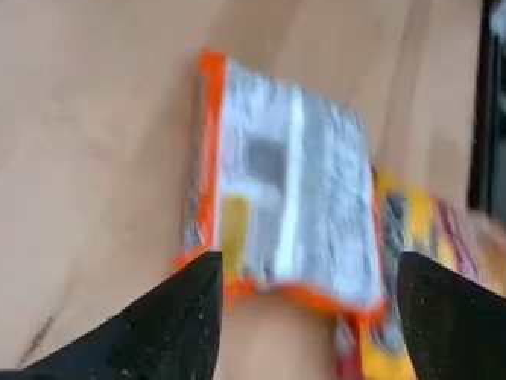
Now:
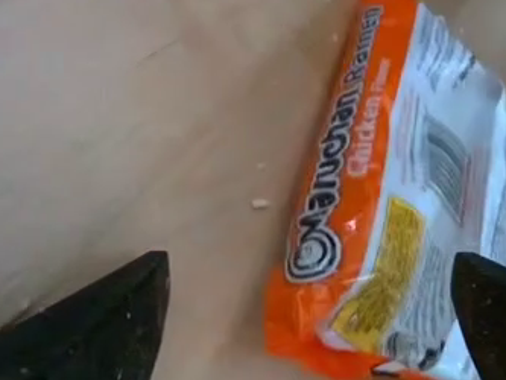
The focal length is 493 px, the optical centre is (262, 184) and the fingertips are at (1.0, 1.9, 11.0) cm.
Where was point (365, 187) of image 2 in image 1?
[209, 196]
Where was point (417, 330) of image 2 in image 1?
[258, 260]
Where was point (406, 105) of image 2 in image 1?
[228, 135]
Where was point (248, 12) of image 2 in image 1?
[123, 116]
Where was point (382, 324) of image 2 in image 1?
[235, 263]
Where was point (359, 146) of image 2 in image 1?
[203, 172]
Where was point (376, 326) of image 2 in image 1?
[232, 265]
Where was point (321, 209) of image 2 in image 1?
[193, 213]
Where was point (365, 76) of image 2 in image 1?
[202, 125]
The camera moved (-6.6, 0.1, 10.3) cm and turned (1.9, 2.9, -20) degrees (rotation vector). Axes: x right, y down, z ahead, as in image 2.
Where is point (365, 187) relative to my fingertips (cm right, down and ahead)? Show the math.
Match in image 1: (209, 196)
Lens distortion: small
With the camera's turn undone = (209, 196) rotated by (-1.9, -2.9, 20) degrees = (180, 189)
Shift in x = 180 − 365 = -185 px
Pixels from centre = 180 − 262 = -82 px
Depth = (focal length × move right − pixels from centre × move ahead) / shift = (493 × (-6.6) − (-82) × 10.3) / (-185) = (-3253.8 − (-844.6)) / (-185) = -2409.2 / (-185) = 13.0 cm
Right of the camera = (x − centre x) × depth / focal length = (365 − 262) × 13.0 / 493 = 2.7 cm
Down from the camera = (y − centre y) × depth / focal length = (187 − 184) × 13.0 / 493 = 0.1 cm
Offset = (right, down, depth) − fingertips = (2.7, 0.1, 13.0) − (1.0, 1.9, 11.0) = (1.7, -1.8, 2.0) cm
Would the fingertips close on that exact spot? no
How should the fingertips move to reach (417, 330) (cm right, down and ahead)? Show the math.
Match in image 1: (258, 260)
Lens distortion: small
With the camera's turn undone = (258, 260) rotated by (-1.9, -2.9, 20) degrees = (205, 266)
Shift in x = 205 − 417 = -212 px
Pixels from centre = 205 − 262 = -57 px
Depth = (focal length × move right − pixels from centre × move ahead) / shift = (493 × (-6.6) − (-57) × 10.3) / (-212) = (-3253.8 − (-587.1)) / (-212) = -2666.7 / (-212) = 12.6 cm
Right of the camera = (x − centre x) × depth / focal length = (417 − 262) × 12.6 / 493 = 4.0 cm
Down from the camera = (y − centre y) × depth / focal length = (330 − 184) × 12.6 / 493 = 3.7 cm
Offset = (right, down, depth) − fingertips = (4.0, 3.7, 12.6) − (1.0, 1.9, 11.0) = (3.0, 1.8, 1.6) cm
Would the fingertips close on that exact spot? no
